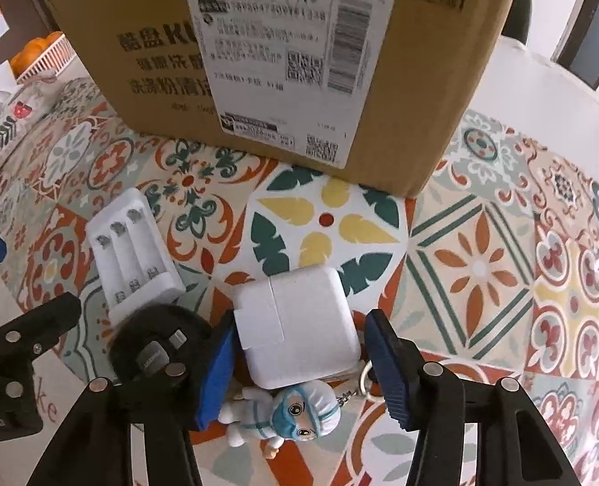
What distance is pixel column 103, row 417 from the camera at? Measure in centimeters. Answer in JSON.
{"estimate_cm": 4.9}
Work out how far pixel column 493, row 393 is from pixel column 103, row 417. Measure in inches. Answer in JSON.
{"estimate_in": 4.5}
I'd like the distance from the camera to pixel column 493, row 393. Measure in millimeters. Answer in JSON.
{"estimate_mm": 60}
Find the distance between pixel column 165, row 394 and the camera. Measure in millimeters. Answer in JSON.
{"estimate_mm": 62}
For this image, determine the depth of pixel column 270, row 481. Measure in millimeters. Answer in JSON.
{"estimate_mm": 98}
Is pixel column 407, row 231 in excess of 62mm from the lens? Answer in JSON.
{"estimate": true}
